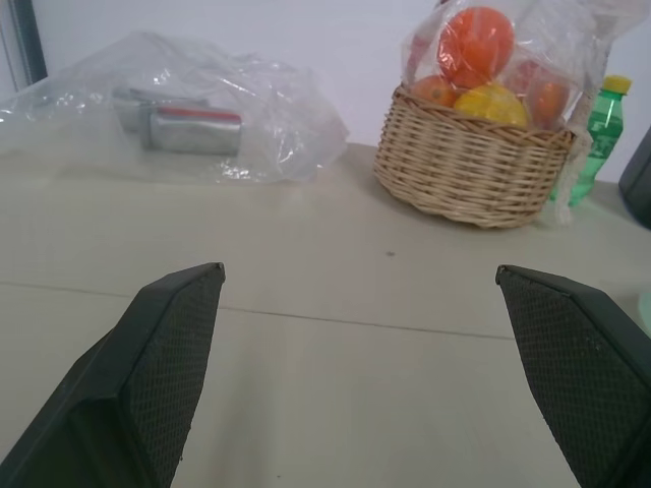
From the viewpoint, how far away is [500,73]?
37.7 centimetres

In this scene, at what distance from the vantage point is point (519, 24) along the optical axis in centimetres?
37.3

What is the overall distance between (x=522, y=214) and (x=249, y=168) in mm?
290

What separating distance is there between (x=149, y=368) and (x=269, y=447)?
142 millimetres

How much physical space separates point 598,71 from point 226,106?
0.372 meters

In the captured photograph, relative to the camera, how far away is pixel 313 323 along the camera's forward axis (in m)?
0.263

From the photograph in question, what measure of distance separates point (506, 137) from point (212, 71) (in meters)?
0.311

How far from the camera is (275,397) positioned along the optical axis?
209 mm

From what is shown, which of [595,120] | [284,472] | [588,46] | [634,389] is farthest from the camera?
[595,120]

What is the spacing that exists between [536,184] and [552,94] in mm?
86

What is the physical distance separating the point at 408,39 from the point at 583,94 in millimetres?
182

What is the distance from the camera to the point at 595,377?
66mm

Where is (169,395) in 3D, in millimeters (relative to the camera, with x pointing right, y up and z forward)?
(-27, -26, 68)

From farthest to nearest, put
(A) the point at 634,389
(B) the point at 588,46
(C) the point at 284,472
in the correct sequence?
(B) the point at 588,46
(C) the point at 284,472
(A) the point at 634,389

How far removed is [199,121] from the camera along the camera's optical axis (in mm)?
450

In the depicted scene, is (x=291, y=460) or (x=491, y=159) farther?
(x=491, y=159)

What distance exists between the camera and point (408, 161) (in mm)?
418

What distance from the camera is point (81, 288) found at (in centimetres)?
25.9

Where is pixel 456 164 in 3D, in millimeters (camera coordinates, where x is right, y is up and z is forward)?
(125, 78, 387)

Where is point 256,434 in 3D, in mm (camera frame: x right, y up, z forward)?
(-33, -89, 189)

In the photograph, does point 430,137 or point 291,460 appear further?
point 430,137

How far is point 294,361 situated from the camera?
233 millimetres
